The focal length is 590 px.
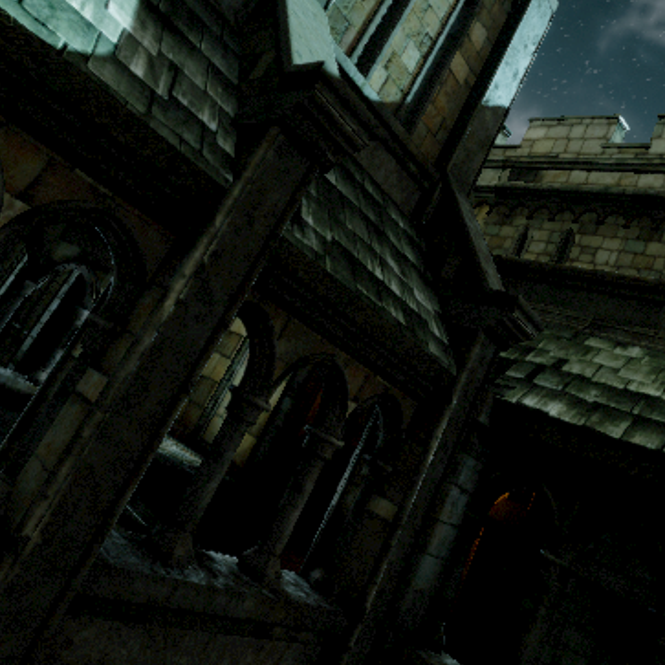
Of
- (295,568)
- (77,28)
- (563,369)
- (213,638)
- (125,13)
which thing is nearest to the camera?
(77,28)

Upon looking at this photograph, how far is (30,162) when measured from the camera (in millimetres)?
3229

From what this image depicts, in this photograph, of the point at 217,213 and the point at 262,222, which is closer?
the point at 217,213

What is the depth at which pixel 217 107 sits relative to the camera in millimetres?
4013

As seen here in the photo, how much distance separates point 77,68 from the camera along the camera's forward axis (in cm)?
301

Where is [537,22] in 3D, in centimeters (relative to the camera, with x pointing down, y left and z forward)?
(-451, -299, 777)

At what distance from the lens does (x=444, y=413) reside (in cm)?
582

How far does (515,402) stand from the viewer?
19.7 feet

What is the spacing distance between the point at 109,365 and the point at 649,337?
5.85m

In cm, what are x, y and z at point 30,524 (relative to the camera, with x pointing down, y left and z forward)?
(96, 156, 337)

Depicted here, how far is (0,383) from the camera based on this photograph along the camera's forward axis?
340 inches

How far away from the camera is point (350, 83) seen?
589 cm

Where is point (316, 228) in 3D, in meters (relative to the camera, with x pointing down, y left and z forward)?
(-0.85, 0.12, 4.59)

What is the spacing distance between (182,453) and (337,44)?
953cm

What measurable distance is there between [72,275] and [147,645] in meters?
10.0

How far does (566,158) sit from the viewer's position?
39.7 ft

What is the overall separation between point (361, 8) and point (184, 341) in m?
4.38

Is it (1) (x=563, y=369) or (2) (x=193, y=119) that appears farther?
(1) (x=563, y=369)

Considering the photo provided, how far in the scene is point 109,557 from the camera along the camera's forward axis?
160 inches

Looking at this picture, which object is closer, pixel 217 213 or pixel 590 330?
pixel 217 213

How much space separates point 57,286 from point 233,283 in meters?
11.9

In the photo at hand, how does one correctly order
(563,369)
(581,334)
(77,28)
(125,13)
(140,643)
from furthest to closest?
(581,334), (563,369), (140,643), (125,13), (77,28)

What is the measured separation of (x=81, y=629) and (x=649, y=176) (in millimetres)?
11444
